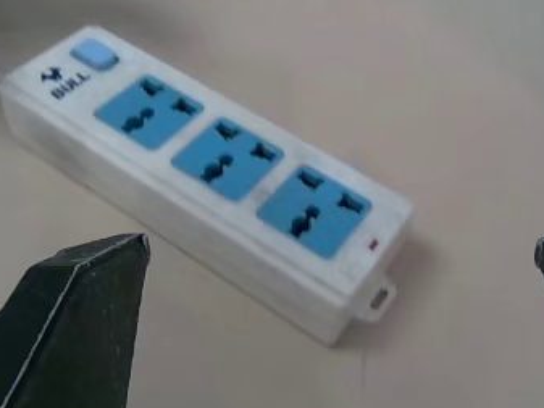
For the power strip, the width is 61 millimetres.
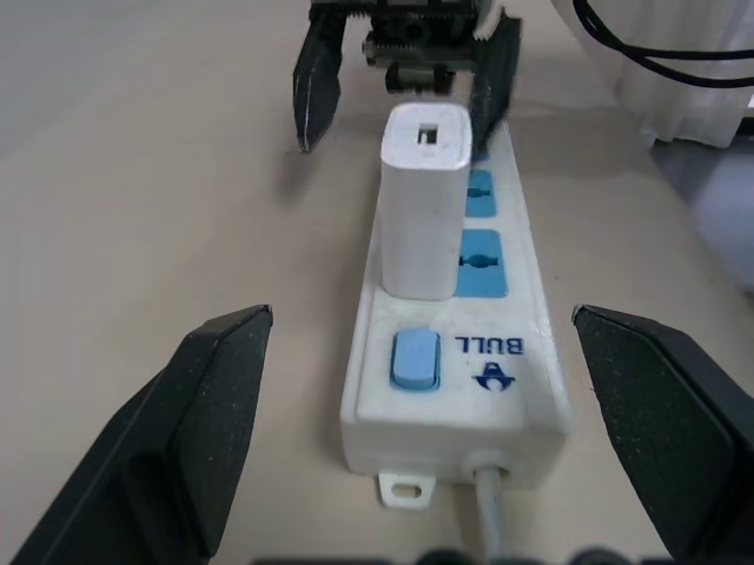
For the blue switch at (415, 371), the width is 12 millimetres.
